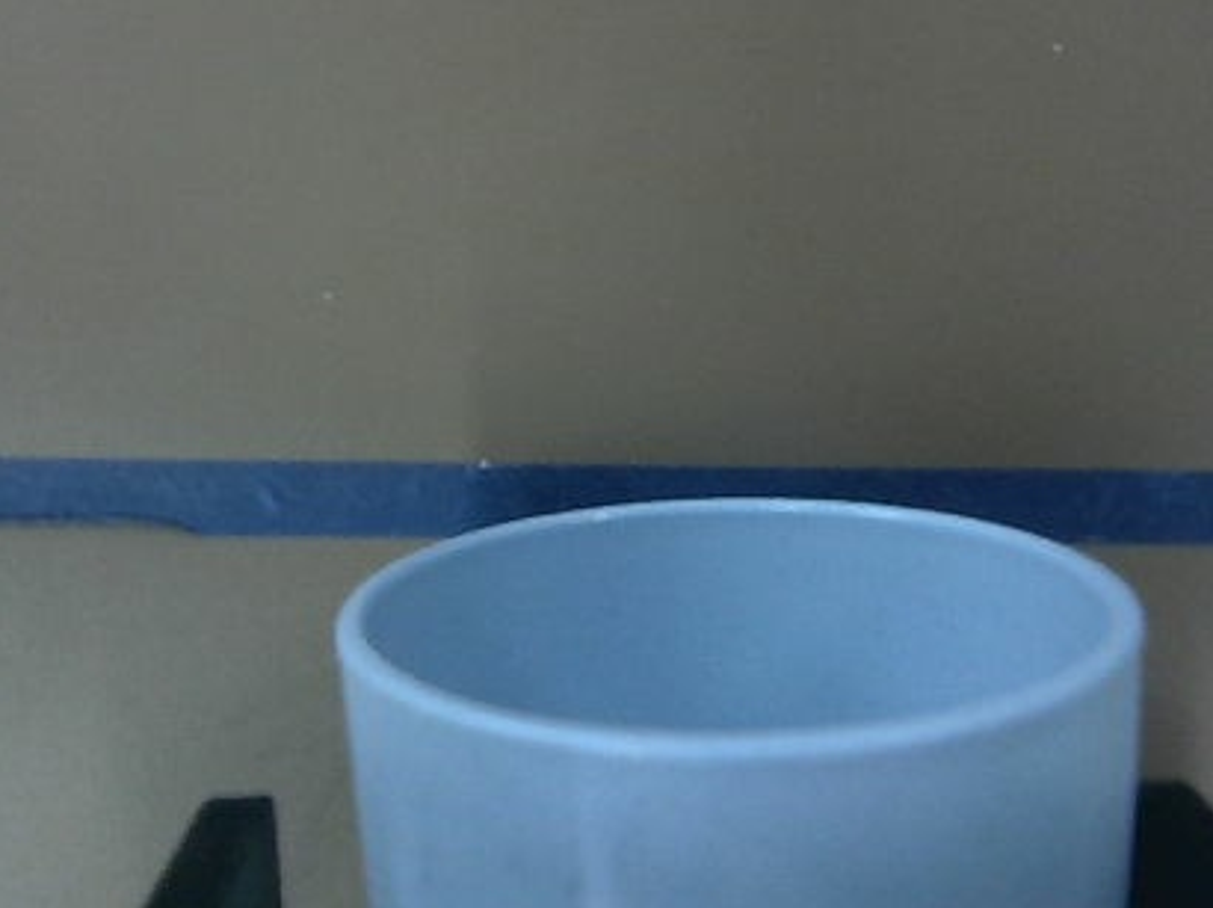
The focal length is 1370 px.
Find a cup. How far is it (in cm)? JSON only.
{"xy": [708, 764], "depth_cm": 11.0}
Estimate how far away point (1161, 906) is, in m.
0.134
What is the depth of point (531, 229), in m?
0.181
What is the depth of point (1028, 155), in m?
0.182
